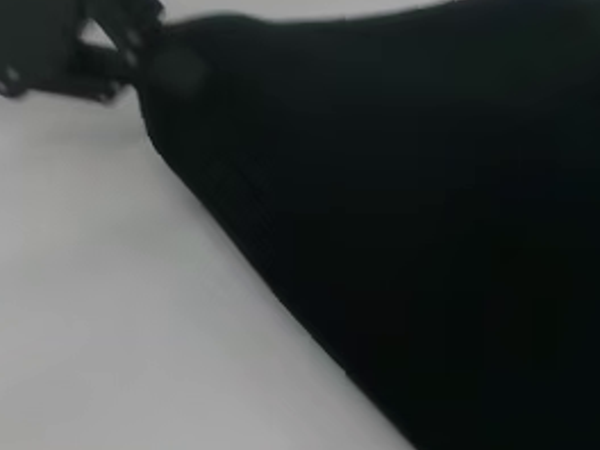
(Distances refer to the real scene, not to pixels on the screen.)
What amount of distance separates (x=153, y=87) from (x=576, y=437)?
25.4cm

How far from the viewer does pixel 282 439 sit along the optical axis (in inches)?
14.64

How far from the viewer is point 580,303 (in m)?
0.397

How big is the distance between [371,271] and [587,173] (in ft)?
0.290

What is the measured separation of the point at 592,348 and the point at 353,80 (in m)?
0.198

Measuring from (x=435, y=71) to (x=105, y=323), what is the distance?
18.6 cm

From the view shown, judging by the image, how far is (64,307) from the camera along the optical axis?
45.4 cm

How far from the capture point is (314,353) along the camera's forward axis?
1.331ft

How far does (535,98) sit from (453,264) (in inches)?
4.61

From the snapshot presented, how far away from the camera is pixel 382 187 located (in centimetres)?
46.7

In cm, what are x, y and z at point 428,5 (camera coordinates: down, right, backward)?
(-10.3, 6.0, -63.9)

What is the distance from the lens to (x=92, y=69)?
1.748 ft

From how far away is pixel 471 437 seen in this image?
0.352 meters

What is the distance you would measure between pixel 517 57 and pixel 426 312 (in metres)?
0.184

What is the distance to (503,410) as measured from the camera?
359 millimetres

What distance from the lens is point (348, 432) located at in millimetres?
370

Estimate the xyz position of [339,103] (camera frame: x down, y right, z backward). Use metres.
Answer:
(-0.046, 0.015, -0.524)

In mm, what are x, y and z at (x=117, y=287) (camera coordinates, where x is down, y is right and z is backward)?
(20, -60, -459)
